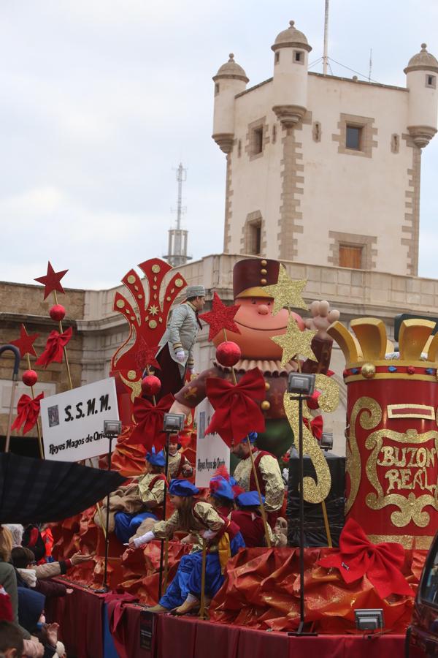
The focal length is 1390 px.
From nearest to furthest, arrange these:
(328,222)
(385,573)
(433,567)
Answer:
(433,567) < (385,573) < (328,222)

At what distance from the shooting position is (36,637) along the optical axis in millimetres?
8391

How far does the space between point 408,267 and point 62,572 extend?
3303cm

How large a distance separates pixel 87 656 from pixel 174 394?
3141mm

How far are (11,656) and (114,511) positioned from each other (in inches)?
253

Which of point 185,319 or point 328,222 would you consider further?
point 328,222

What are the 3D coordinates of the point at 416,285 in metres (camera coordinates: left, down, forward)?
(-4.81, -1.06, 33.78)

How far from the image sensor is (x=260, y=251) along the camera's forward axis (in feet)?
137

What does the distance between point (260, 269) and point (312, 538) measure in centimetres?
359

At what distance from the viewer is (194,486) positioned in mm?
9992

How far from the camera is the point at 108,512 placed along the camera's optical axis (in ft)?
38.1

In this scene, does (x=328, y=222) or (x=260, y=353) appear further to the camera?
(x=328, y=222)

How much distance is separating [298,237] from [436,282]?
730cm

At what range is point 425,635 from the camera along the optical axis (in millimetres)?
6629

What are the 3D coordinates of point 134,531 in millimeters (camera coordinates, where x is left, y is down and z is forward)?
(745, 1784, 12250)

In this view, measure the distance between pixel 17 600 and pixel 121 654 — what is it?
10.4 ft

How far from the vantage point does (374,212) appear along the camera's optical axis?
137 ft

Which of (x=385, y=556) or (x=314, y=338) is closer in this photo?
(x=385, y=556)

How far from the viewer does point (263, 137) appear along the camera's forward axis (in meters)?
41.9

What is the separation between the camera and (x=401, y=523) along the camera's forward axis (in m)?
9.29

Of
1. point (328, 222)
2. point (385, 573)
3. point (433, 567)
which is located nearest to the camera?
point (433, 567)

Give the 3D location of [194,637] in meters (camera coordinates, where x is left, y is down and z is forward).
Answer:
(0.16, 2.05, 9.24)

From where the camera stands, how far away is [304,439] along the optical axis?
9516mm
